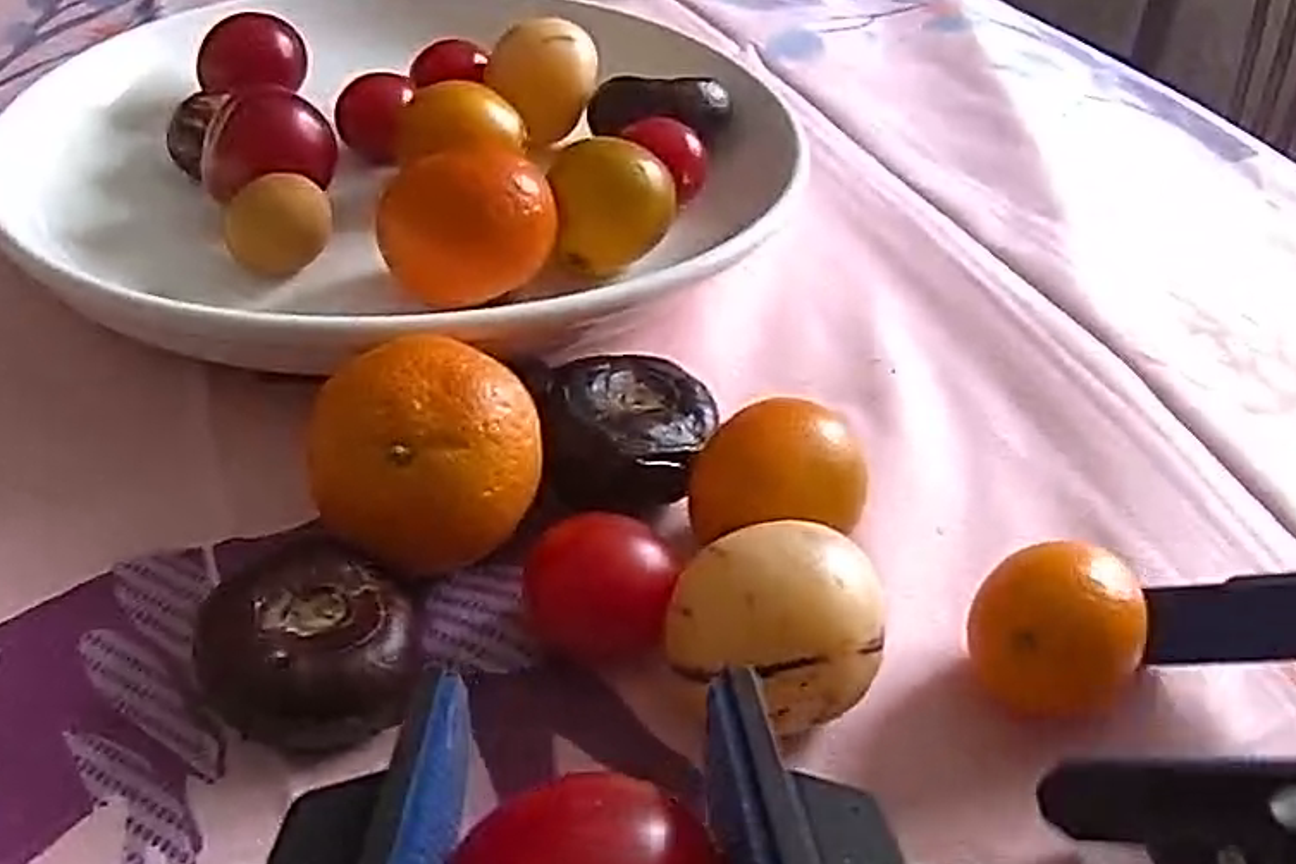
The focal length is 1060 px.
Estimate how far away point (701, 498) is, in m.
0.213
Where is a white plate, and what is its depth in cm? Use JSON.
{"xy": [83, 197], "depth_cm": 30.2}
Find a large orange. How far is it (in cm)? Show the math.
Location: (419, 431)
Opposite edges: (318, 396), (529, 508)
Size in pixels = sqrt((529 - 318)^2 + (508 - 396)^2) = 239 px
Actual size: about 4.6 cm
Distance from the camera = focal length * actual size / size in pixels = 1060 * 4.6 / 239 = 20.4 cm
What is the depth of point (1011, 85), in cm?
43.9
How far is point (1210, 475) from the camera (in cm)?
25.4
